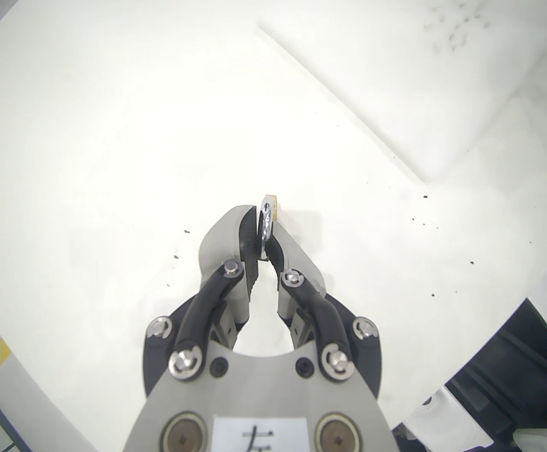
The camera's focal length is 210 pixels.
> Could you estimate how far the spot at pixel 237,322 is from the camera?
approx. 0.096 m
> The spot at pixel 93,211 is how far from the camera?
approx. 0.170 m
> How far does the camera sit from the spot at pixel 133,218?
approx. 0.169 m
> What depth does the camera see the spot at pixel 295,250 at?
approx. 0.106 m
